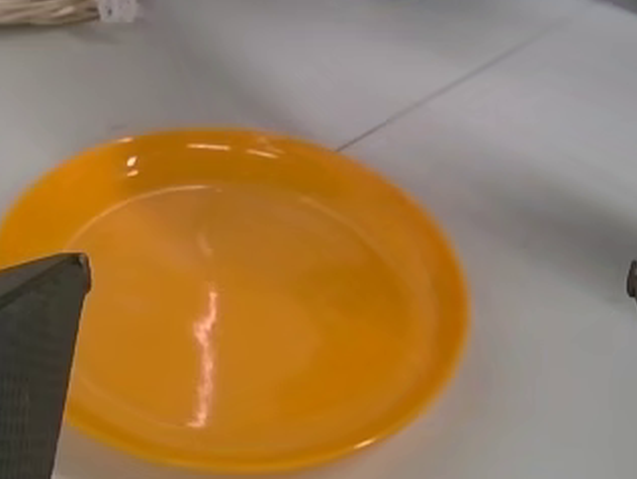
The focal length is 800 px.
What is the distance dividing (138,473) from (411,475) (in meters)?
0.09

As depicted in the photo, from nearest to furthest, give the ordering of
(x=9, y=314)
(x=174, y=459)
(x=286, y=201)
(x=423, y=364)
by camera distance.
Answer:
(x=9, y=314), (x=174, y=459), (x=423, y=364), (x=286, y=201)

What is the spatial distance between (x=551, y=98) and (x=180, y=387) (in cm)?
33.2

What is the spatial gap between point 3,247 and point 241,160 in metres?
0.12

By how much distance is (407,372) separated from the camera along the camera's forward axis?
0.31 metres

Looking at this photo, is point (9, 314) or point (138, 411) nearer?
point (9, 314)

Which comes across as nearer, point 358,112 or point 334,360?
point 334,360

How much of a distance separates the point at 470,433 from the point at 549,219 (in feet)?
0.49

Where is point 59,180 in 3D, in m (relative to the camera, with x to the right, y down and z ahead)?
(-0.114, -0.026, 0.348)

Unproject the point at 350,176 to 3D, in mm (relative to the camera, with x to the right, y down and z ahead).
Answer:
(15, -30, 387)

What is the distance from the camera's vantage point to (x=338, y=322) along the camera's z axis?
1.083 feet

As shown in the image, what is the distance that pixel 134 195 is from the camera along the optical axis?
0.37 meters

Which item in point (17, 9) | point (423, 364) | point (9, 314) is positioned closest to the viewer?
point (9, 314)

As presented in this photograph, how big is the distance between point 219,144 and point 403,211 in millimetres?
94

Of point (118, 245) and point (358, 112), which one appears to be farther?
point (358, 112)

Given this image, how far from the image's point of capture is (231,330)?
12.46 inches

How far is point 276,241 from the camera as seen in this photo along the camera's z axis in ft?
1.19

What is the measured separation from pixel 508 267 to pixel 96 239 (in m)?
0.19

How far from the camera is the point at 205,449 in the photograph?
26.7 centimetres

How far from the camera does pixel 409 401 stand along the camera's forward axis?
0.29m

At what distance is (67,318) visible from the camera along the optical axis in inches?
3.74

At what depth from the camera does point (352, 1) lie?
1.909 ft

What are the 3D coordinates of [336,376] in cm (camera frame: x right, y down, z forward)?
(0.7, 5.2, 30.6)
